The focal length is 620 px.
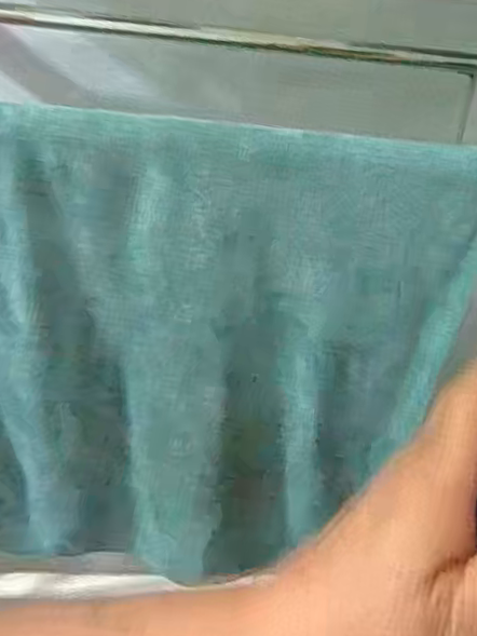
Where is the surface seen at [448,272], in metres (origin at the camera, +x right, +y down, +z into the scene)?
(0.119, -0.025, 0.340)

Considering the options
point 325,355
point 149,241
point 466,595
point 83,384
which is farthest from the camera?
point 83,384

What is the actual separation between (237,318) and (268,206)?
81mm

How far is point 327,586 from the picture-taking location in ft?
0.717

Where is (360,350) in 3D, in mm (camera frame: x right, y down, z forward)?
(76, 19, 388)

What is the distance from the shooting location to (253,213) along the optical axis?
12.93 inches

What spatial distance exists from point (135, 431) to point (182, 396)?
2.40 inches

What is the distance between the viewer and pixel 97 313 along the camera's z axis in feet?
1.303

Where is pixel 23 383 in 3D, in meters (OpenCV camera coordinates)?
(-0.132, 0.036, 0.440)

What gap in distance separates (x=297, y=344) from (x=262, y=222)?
0.092 meters

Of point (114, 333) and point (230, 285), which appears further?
point (114, 333)

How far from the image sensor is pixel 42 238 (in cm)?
36.0

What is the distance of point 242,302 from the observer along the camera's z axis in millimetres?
372

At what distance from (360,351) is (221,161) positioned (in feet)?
0.503

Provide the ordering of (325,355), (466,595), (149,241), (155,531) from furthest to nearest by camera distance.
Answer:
(155,531), (325,355), (149,241), (466,595)

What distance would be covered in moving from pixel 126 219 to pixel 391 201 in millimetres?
141

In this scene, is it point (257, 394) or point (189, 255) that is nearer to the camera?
point (189, 255)

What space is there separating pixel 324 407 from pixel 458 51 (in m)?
0.249

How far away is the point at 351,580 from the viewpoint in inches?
8.44

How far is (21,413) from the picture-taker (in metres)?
0.464

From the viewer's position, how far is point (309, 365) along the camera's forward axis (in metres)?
0.401

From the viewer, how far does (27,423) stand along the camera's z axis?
0.473m

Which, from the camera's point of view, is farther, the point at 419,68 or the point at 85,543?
the point at 85,543
